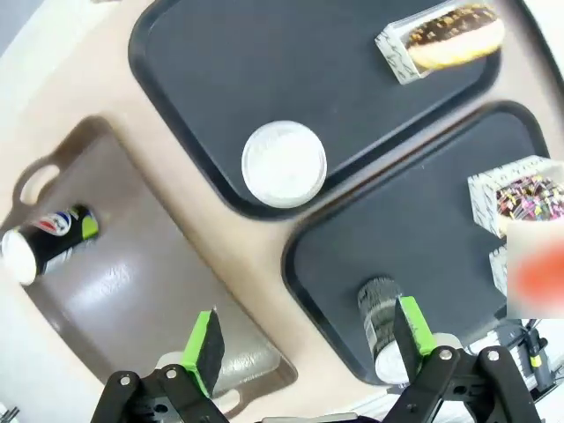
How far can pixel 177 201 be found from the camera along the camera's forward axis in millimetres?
325

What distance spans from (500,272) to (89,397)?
666 mm

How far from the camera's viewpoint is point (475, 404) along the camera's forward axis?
7.8 centimetres

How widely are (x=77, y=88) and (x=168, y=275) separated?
24.4 cm

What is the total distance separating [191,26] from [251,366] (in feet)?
1.31

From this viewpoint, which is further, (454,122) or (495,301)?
(495,301)

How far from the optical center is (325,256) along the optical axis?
334 millimetres

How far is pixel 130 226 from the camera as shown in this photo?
0.33 meters

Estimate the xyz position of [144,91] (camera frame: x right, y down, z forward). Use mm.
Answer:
(-140, -127, 289)

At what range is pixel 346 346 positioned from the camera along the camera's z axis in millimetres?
365

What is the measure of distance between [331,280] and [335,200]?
8.9 centimetres

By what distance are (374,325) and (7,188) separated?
49.3 cm

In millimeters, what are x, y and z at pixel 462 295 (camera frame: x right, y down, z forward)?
(222, 98, 342)

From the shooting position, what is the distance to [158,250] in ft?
1.11

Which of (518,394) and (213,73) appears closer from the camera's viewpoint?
(518,394)

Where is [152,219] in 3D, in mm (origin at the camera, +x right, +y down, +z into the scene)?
(-139, 4, 328)

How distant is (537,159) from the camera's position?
10.93 inches

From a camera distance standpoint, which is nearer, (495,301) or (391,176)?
(391,176)

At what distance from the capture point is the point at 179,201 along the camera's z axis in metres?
0.33

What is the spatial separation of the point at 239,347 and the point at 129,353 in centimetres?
16.6

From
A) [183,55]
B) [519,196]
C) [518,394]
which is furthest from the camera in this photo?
[183,55]

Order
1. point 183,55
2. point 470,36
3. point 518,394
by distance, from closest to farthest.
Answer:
1. point 518,394
2. point 470,36
3. point 183,55

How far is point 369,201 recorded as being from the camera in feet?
1.03
